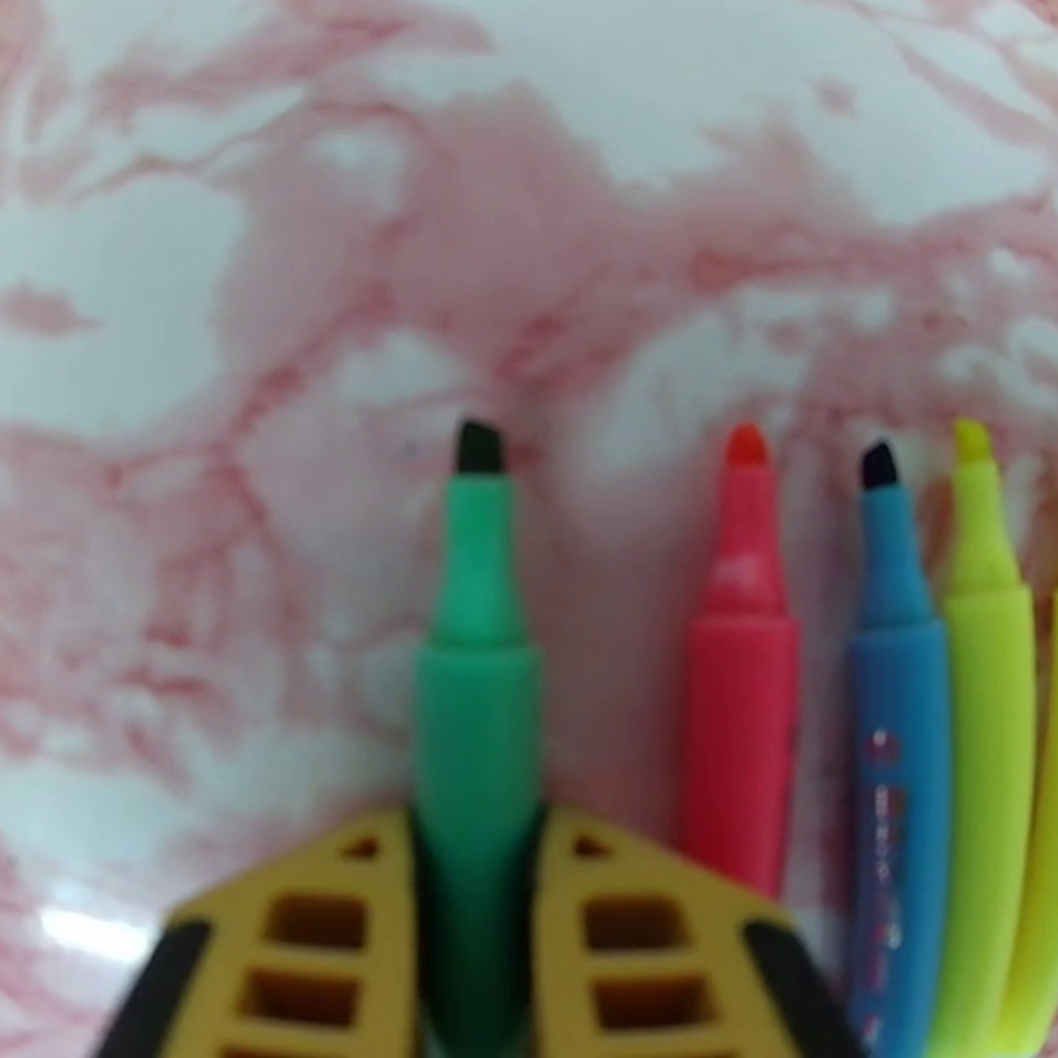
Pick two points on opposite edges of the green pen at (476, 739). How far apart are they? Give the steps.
True size ≈ 1.5 cm
Edge pixels: (414, 739), (541, 739)
Apparent size = 541 − 414 = 127 px
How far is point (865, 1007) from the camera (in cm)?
8.4
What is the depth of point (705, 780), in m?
0.09
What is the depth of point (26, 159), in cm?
10.8
